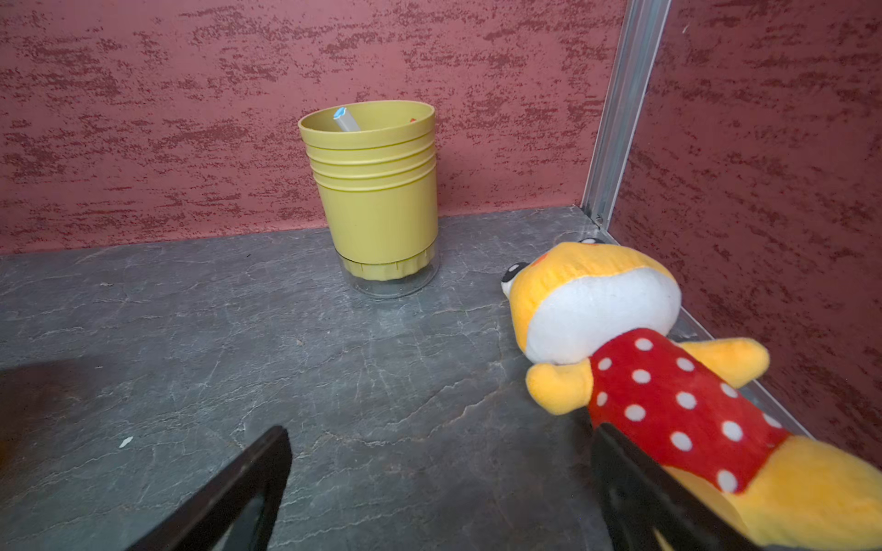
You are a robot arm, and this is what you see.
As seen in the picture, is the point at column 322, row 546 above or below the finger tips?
The point at column 322, row 546 appears below the finger tips in the picture.
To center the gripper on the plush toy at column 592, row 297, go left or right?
From what I can see, right.
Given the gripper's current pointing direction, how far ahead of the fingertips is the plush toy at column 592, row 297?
105mm or so.
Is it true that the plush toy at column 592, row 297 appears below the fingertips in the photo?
No.
